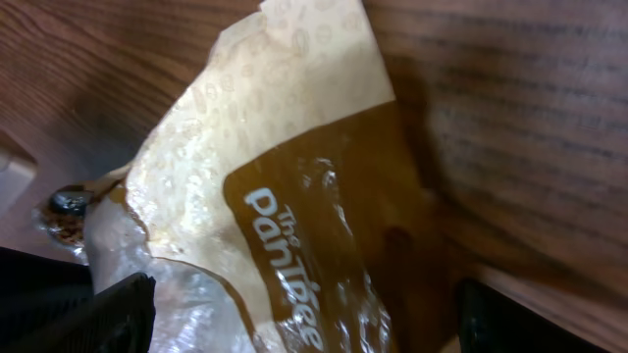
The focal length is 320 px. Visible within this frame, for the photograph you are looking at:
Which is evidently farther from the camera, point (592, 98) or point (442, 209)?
point (442, 209)

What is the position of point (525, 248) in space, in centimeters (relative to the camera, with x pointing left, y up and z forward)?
(-6.8, -2.3, 10.0)

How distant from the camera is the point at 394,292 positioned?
106 millimetres

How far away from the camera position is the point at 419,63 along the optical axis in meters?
0.105

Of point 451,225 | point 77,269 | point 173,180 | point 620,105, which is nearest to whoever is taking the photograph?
point 620,105

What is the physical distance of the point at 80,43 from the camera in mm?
185

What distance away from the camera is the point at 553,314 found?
0.326ft

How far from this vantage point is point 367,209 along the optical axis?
0.107 metres

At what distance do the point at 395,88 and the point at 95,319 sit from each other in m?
0.107

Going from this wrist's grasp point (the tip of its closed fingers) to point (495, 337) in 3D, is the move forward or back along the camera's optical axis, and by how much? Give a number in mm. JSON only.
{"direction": "back", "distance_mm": 17}

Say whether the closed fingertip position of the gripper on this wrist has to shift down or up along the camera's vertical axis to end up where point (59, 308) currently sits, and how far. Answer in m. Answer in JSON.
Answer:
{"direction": "down", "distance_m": 0.035}

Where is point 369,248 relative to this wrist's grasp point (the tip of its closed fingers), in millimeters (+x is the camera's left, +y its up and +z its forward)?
(-20, 10, 11)

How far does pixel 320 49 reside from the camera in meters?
0.115

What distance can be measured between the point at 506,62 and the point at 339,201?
0.216 ft

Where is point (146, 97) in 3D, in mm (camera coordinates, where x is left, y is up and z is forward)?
(87, 41, 167)

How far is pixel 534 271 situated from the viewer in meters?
0.100

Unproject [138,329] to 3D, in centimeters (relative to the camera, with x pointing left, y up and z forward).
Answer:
(4.9, -4.4, 8.9)

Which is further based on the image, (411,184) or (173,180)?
(173,180)

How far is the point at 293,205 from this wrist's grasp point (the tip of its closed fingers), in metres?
0.029

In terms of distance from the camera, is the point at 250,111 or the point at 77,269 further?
the point at 77,269

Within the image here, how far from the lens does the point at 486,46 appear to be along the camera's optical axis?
0.096 m

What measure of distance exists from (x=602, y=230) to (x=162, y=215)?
0.513 ft

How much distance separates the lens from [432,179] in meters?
0.109

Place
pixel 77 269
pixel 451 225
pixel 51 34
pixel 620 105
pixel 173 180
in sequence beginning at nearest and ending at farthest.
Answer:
1. pixel 620 105
2. pixel 451 225
3. pixel 173 180
4. pixel 77 269
5. pixel 51 34

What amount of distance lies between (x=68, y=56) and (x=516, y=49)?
0.234 metres

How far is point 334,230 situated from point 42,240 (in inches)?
10.43

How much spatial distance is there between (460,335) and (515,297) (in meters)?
0.026
